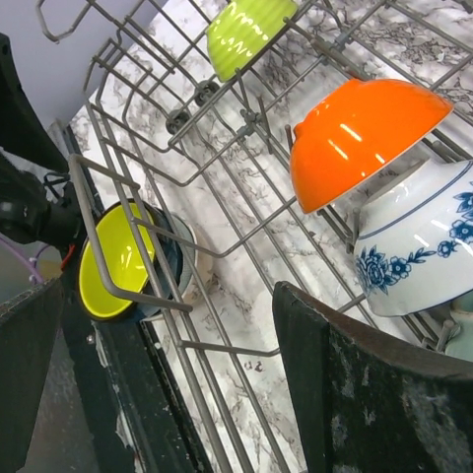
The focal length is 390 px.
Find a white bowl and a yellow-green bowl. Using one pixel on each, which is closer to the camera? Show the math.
White bowl: at (424, 246), depth ≈ 19.4 cm
Yellow-green bowl: at (241, 30), depth ≈ 36.3 cm
Compare the depths: 19.4 < 36.3
Answer: white bowl
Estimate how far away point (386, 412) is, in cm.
6.6
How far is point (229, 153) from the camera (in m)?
0.471
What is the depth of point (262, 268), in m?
0.396
